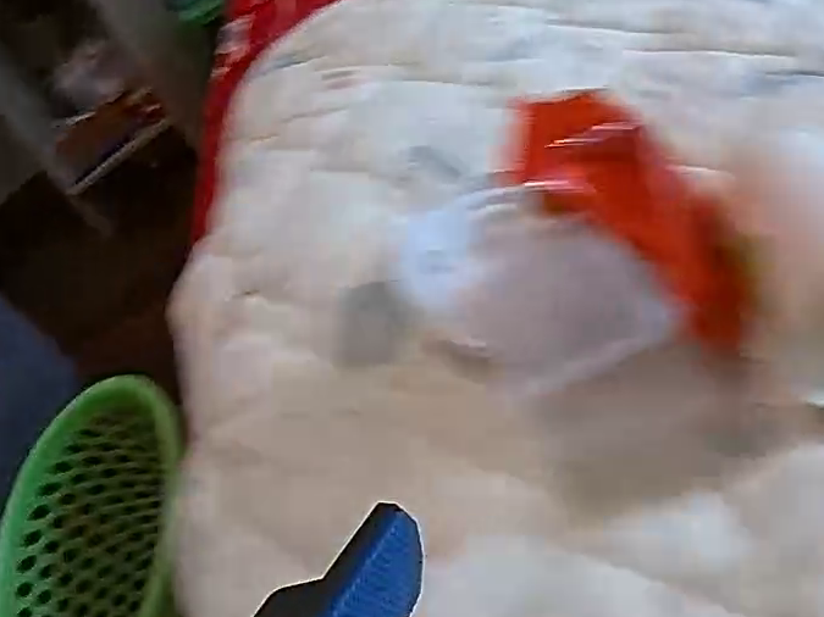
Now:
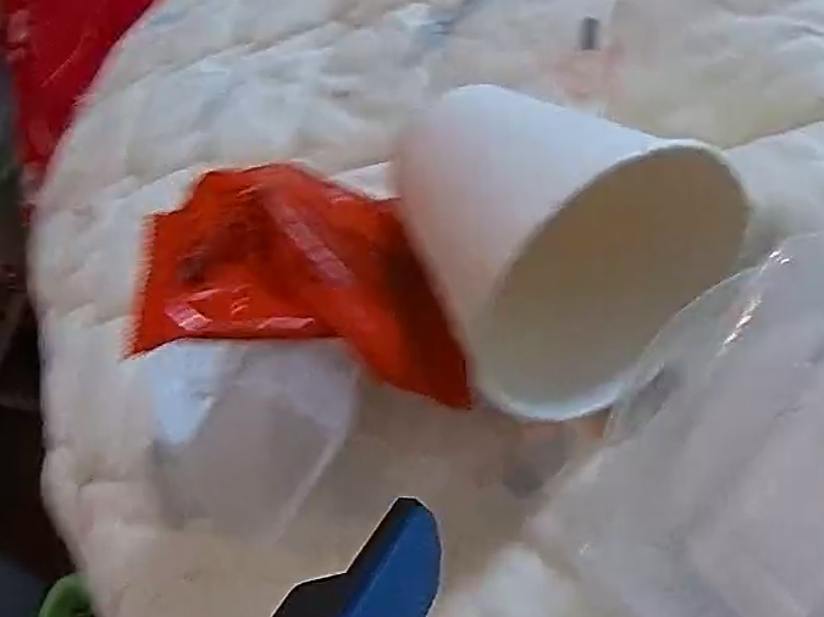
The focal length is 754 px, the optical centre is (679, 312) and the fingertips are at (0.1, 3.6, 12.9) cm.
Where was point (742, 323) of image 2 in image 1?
out of view
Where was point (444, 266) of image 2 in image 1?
[783, 248]
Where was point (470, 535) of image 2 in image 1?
[674, 472]
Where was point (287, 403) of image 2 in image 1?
[596, 294]
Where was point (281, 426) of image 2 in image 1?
[582, 308]
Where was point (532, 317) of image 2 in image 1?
out of view
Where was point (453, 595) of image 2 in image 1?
[637, 516]
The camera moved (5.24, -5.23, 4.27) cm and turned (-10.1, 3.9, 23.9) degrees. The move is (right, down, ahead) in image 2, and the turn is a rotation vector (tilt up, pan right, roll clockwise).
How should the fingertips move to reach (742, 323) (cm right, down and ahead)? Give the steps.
In image 1: out of view, so can't triangulate
Depth by eye ≈ 18.6 cm
Right of the camera = (x − centre x) × depth ÷ focal length = (742 − 679) × 18.6 ÷ 754 = 1.6 cm
Down from the camera = (y − centre y) × depth ÷ focal length = (323 − 312) × 18.6 ÷ 754 = 0.3 cm
From the fingertips = (right, down, depth) − fingertips = (1.6, 0.3, 18.6) − (0.1, 3.6, 12.9) = (1.5, -3.3, 5.7) cm
If I closed now, would that point be between the fingertips? no
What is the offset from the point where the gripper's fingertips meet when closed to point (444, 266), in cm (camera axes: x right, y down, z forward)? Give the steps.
In image 1: (783, 248)
Lens distortion: small
Corrected for the turn = (783, 248) rotated by (10.1, -3.9, -23.9) degrees = (671, 88)
Shift in x = 671 − 444 = 227 px
Pixels from centre = 671 − 679 = -8 px
Depth = (focal length × move right − pixels from centre × move ahead) ÷ shift = (754 × 5.24 − (-8) × 4.27) ÷ 227 = (3950.96 − (-34.16)) ÷ 227 = 3985.12 ÷ 227 = 17.6 cm
Right of the camera ≈ -5.6 cm
Down from the camera ≈ -1.1 cm
From the fingertips = (right, down, depth) − fingertips = (-5.6, -1.1, 17.6) − (0.1, 3.6, 12.9) = (-5.7, -4.7, 4.7) cm
If I closed now, would that point be between the fingertips? no
